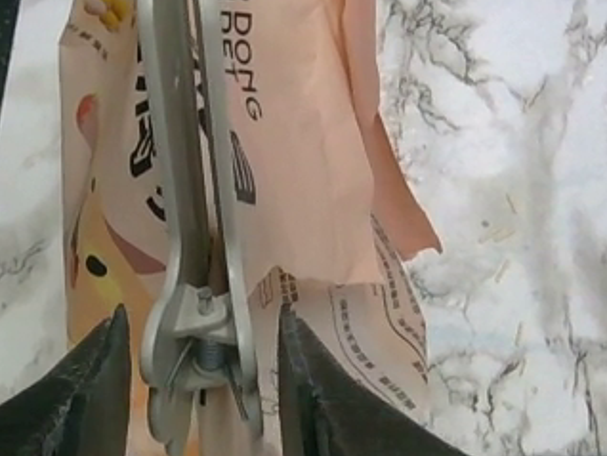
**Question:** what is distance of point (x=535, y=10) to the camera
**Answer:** About 36.8 cm.

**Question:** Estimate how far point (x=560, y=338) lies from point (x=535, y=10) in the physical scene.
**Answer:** Estimated: 15.5 cm.

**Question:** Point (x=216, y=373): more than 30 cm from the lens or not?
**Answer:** No.

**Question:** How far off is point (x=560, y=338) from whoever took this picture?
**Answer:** 32.9 cm.

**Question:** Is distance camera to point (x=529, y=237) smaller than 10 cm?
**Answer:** No.

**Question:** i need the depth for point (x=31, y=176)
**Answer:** Approximately 34.3 cm.

